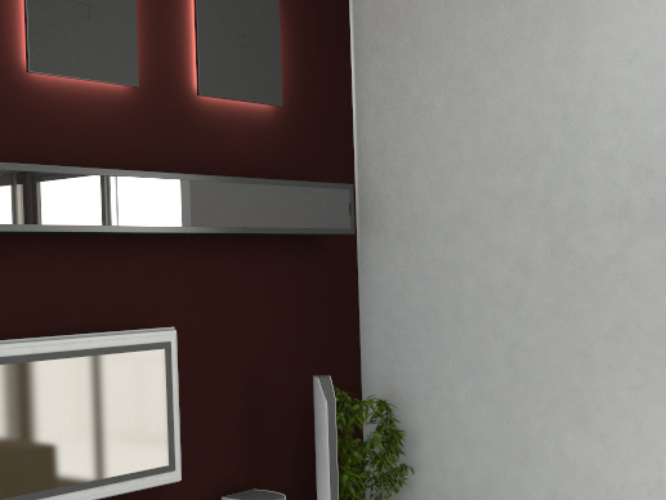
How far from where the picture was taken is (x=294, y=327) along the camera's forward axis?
691 centimetres

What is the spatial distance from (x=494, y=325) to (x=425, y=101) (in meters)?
1.45

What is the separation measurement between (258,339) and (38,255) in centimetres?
159

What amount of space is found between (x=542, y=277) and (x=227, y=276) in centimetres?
181

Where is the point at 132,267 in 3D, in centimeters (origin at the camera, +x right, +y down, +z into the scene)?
(-104, 9, 595)

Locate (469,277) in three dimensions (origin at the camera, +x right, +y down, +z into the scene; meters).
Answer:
(0.82, 0.17, 6.86)

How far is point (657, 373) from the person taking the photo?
20.0ft

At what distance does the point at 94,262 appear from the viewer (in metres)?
5.76

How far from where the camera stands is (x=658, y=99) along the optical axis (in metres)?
6.10

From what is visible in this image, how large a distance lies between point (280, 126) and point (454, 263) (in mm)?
1334

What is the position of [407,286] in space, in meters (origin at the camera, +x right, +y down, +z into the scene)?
(0.47, 0.23, 7.15)

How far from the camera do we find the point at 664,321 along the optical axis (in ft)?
19.9

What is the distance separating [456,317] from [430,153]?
1017 mm

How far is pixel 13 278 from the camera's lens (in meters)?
5.39

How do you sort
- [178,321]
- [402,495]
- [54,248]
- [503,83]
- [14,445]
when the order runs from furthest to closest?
[402,495] > [503,83] > [178,321] > [54,248] > [14,445]

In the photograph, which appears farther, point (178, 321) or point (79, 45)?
point (178, 321)

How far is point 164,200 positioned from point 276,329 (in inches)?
53.8

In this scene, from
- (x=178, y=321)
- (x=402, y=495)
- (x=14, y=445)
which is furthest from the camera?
(x=402, y=495)

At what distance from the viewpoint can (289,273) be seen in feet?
22.6

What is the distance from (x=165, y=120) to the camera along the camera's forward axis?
617cm

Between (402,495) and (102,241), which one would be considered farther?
(402,495)

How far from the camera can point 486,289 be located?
6.79 metres
